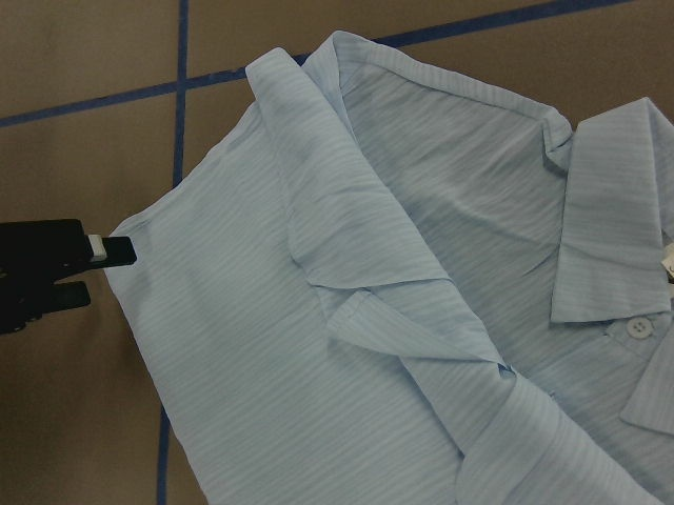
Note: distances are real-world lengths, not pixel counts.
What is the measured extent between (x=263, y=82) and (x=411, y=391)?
0.814ft

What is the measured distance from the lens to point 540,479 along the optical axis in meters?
0.263

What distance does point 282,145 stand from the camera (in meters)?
0.366

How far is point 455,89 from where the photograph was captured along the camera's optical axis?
32.4 cm

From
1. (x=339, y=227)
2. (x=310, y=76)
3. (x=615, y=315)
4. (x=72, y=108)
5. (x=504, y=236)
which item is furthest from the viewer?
(x=72, y=108)

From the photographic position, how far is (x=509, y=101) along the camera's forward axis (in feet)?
1.019

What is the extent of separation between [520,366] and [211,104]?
1.008ft

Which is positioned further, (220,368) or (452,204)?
(220,368)

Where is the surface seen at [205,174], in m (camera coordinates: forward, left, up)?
(0.394, 0.107, 0.062)

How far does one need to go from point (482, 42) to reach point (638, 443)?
0.261 metres

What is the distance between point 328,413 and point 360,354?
48mm

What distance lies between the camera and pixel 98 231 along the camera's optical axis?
43.8cm

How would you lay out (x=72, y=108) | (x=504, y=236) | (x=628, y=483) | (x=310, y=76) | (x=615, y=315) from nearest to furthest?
(x=628, y=483), (x=615, y=315), (x=504, y=236), (x=310, y=76), (x=72, y=108)

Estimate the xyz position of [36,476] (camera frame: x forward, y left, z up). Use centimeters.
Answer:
(43.8, 27.3, -20.4)

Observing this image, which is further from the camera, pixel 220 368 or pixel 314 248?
pixel 220 368

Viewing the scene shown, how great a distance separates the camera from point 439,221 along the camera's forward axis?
322 mm

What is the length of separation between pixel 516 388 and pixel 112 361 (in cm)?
32.7

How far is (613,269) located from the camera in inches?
10.96

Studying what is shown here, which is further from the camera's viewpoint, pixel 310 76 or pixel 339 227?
pixel 310 76

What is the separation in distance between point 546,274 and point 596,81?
12.1 cm

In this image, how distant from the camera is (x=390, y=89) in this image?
343 mm

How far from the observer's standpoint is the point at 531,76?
12.17 inches

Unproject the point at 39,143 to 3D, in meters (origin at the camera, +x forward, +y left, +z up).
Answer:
(0.480, 0.295, 0.106)
